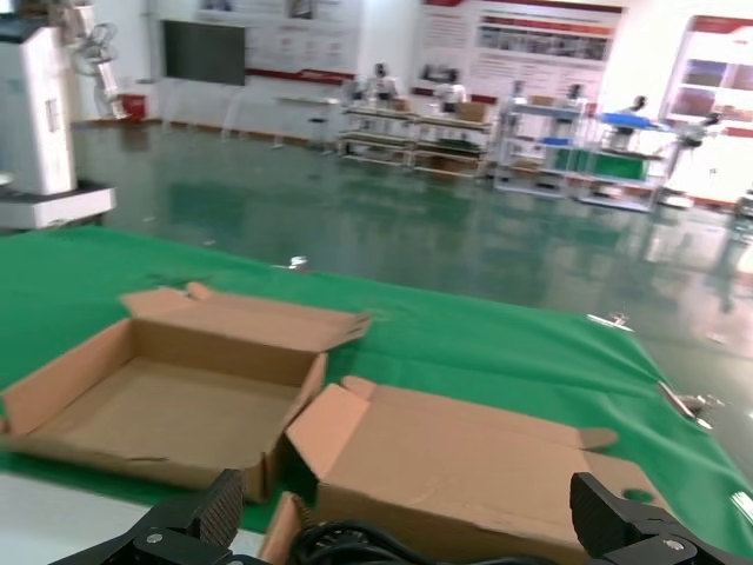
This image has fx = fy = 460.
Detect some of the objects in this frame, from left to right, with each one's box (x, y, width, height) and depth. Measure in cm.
- green tablecloth: [0, 228, 753, 329]; 70.7 cm
- white robot base cabinet: [0, 2, 124, 229]; 261.3 cm
- open cardboard box: [2, 284, 367, 217]; 52.8 cm
- red bucket: [121, 94, 26, 28]; 705.5 cm
- black monitor screen: [162, 20, 84, 66]; 687.6 cm
- open cardboard box: [260, 377, 408, 188]; 38.2 cm
- metal shelf rack: [338, 106, 79, 61]; 690.8 cm
- metal shelf rack: [409, 115, 83, 64]; 666.9 cm
- metal shelf rack: [494, 104, 91, 94]; 647.2 cm
- green box: [554, 149, 94, 32]; 599.5 cm
- metal shelf rack: [569, 113, 103, 100]; 625.6 cm

